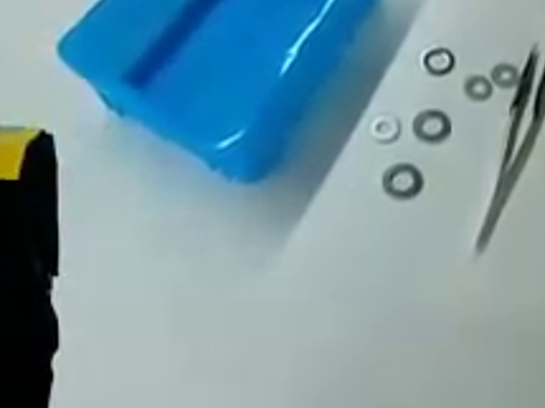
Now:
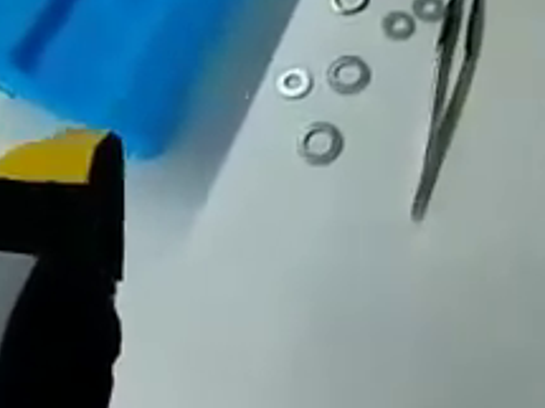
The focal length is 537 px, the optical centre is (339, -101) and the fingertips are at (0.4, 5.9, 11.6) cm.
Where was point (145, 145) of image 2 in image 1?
[248, 170]
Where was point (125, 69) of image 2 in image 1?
[233, 102]
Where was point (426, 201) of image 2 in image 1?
[490, 236]
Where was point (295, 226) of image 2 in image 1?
[375, 254]
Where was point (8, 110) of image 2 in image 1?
[115, 127]
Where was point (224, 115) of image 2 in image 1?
[321, 152]
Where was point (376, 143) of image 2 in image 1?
[451, 185]
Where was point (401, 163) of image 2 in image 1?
[471, 203]
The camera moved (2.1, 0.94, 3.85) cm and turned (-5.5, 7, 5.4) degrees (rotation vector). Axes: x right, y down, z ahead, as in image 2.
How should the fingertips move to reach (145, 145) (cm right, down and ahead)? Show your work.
Match in image 1: (248, 170)
Lens distortion: too large to triangulate
Depth by eye ≈ 18.9 cm
Right of the camera ≈ -7.8 cm
Down from the camera ≈ 9.9 cm
From the fingertips = (right, down, depth) − fingertips = (-7.8, 9.9, 18.9) − (0.4, 5.9, 11.6) = (-8.2, 4.0, 7.3) cm
Between the fingers? no
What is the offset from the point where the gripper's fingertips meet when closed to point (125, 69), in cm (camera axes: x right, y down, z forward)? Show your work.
Match in image 1: (233, 102)
Lens distortion: too large to triangulate
Depth by eye ≈ 17.3 cm
Right of the camera ≈ -7.6 cm
Down from the camera ≈ 6.0 cm
From the fingertips = (right, down, depth) − fingertips = (-7.6, 6.0, 17.3) − (0.4, 5.9, 11.6) = (-8.0, 0.1, 5.7) cm
Between the fingers? no
